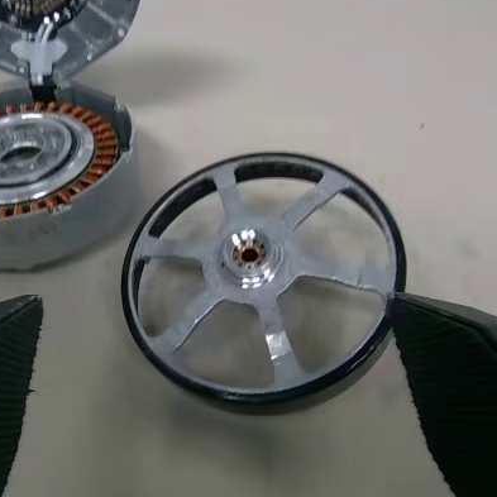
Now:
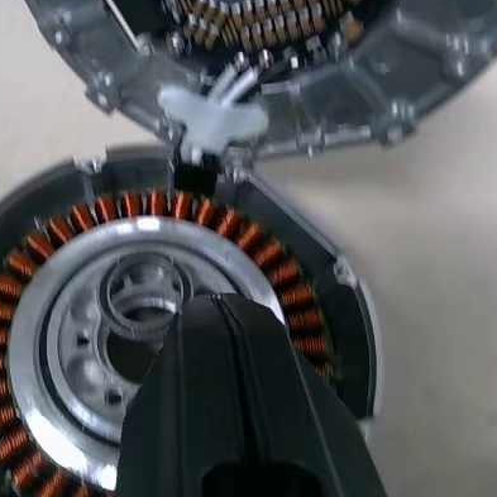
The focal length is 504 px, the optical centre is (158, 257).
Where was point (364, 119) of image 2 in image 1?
[108, 31]
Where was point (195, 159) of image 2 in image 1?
[39, 82]
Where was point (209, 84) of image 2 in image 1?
[34, 36]
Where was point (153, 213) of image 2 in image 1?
[21, 111]
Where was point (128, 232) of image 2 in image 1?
[7, 120]
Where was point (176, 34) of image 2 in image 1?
[12, 16]
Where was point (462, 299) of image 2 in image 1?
[214, 137]
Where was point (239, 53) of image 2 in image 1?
[44, 18]
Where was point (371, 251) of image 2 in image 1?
[161, 129]
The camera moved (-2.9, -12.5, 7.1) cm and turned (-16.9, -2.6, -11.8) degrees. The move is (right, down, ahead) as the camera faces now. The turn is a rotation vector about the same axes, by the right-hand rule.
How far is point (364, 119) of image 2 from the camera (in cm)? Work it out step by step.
Match in image 1: (108, 31)
Lens distortion: small
Without the rotation = (108, 31) rotated by (16.9, 2.6, 11.8) degrees = (198, -185)
Disparity in y = -185 - 119 = -304 px
Pixels from centre = -185 - 257 = -442 px
Depth = (focal length * move down - pixels from centre * move ahead) / disparity = (504 * (-12.5) - (-442) * 7.1) / (-304) = (-6300 - (-3138.2)) / (-304) = -3161.8 / (-304) = 10.4 cm
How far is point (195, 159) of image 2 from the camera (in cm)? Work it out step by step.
Match in image 1: (39, 82)
Lens distortion: small
Without the rotation = (39, 82) rotated by (16.9, 2.6, 11.8) degrees = (106, -130)
Disparity in y = -130 - 159 = -289 px
Pixels from centre = -130 - 257 = -387 px
Depth = (focal length * move down - pixels from centre * move ahead) / disparity = (504 * (-12.5) - (-387) * 7.1) / (-289) = (-6300 - (-2747.7)) / (-289) = -3552.3 / (-289) = 12.3 cm
